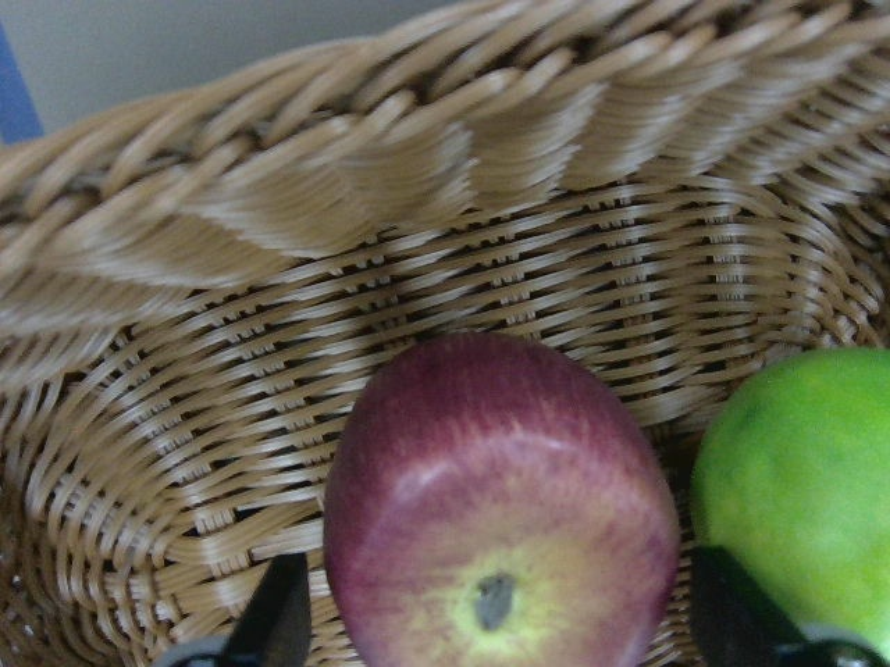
On the wrist cam picture, the basket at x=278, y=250 is away from where the fingers aim, vertically, by 7.7cm up.
In the camera picture, the jaws need to travel toward the red apple by going up.
The lateral correction needed for the basket is to the left.
